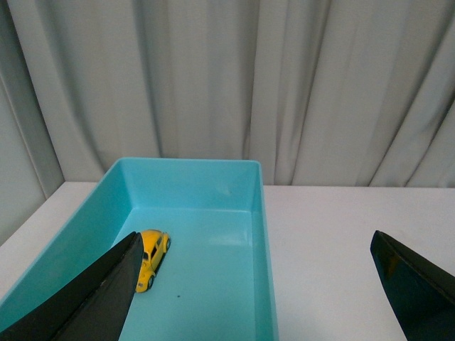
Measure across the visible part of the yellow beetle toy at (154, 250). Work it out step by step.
Physical size ≈ 7.3 cm
Edges: (151, 286), (156, 230)
Size in pixels = √((156 - 151)² + (286 - 230)²) = 56 px
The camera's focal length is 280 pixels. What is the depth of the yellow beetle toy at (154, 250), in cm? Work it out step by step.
Depth = focal length × physical size / size in pixels = 280 × 7.3 / 56 = 36.5 cm
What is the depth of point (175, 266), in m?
0.402
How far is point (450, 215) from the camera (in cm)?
51.8
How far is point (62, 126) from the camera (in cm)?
49.6
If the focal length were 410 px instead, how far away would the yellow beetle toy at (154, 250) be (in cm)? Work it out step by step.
Depth = focal length × physical size / size in pixels = 410 × 7.3 / 56 = 53.4 cm
